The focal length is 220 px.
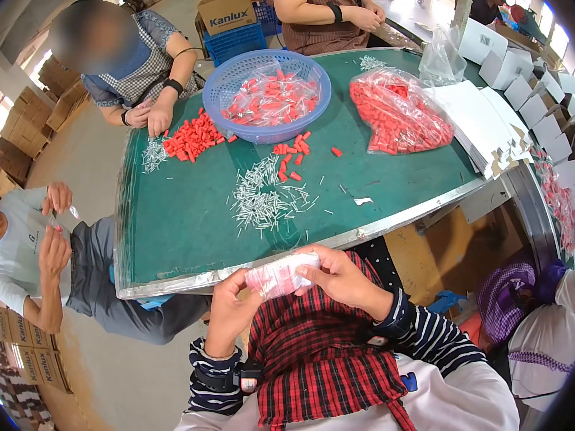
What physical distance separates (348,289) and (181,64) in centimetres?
74.4

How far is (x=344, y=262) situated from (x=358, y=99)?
399 mm

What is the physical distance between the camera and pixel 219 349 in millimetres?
251

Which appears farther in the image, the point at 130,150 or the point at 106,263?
the point at 106,263

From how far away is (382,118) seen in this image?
0.430 metres

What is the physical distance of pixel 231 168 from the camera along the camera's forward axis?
0.476 metres

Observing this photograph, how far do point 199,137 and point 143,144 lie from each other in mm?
234

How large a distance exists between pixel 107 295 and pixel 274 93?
2.856 feet

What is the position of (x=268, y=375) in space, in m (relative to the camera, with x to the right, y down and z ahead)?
(-0.032, 0.308, 0.341)

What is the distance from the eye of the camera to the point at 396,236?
1.083 meters

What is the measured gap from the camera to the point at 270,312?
46.8 cm

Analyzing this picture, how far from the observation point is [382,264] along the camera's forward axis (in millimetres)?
512

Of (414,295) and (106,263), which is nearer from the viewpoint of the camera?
(106,263)

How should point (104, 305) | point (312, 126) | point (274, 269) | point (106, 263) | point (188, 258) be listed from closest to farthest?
point (274, 269)
point (188, 258)
point (312, 126)
point (104, 305)
point (106, 263)

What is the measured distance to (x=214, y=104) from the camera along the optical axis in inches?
16.35

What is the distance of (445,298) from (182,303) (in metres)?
1.174

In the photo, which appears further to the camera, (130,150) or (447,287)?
(447,287)

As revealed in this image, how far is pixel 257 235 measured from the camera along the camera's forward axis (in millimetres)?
415

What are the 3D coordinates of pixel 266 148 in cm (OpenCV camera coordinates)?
(-4.6, -15.1, 47.6)

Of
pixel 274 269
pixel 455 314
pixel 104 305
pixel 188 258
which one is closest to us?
pixel 274 269

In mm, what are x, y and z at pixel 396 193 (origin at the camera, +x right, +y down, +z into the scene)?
(218, -41, 403)

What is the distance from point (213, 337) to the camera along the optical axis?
0.256m

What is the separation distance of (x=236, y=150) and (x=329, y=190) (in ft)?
0.767
